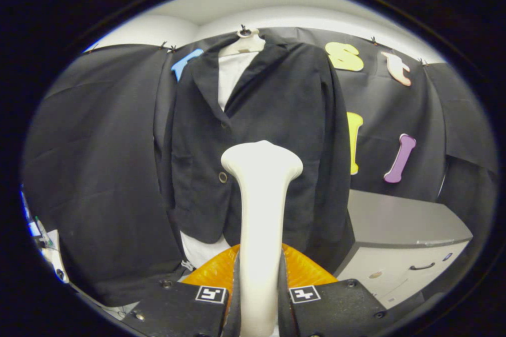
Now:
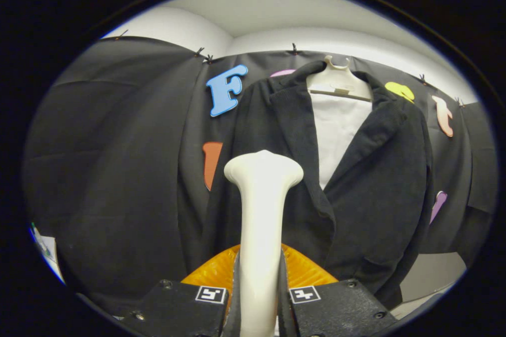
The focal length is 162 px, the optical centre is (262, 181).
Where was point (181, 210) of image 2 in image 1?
[161, 176]
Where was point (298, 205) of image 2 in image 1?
[208, 125]
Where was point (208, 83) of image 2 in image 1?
[173, 67]
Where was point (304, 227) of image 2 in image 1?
[213, 139]
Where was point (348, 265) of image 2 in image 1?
hidden
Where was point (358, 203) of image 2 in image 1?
[247, 115]
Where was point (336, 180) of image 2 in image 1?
[231, 104]
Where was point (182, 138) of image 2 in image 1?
[155, 115]
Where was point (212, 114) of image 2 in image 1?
hidden
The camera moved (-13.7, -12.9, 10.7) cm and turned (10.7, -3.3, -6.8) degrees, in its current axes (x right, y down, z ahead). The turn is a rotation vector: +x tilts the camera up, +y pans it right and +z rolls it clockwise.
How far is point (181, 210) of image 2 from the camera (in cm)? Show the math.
In image 1: (161, 176)
Lens distortion: too large to triangulate
Depth: about 80.7 cm
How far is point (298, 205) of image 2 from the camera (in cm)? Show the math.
In image 1: (208, 125)
Lens distortion: too large to triangulate
Depth: about 23.4 cm
